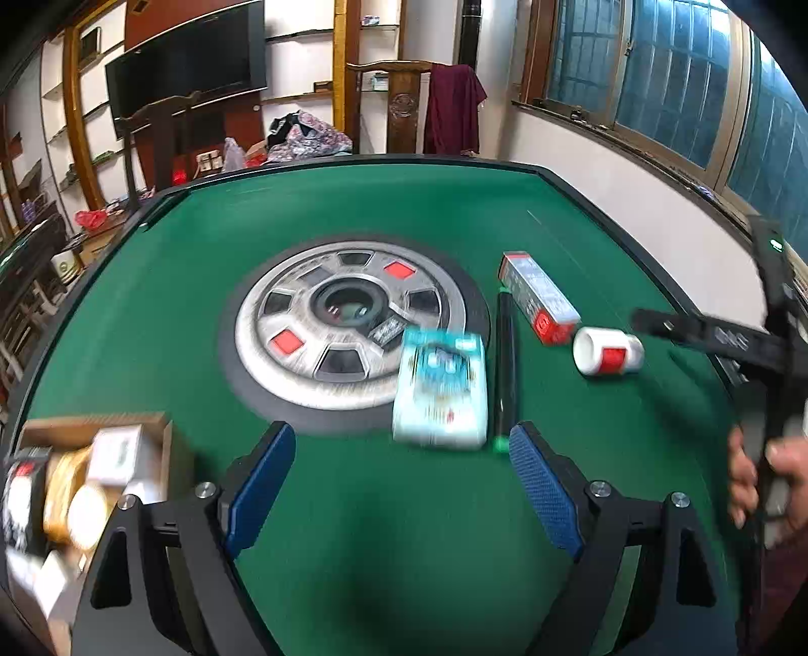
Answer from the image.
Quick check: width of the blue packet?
approx. 6 cm
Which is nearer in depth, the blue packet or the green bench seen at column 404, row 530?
the green bench
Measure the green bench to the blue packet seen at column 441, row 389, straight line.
approx. 9 cm
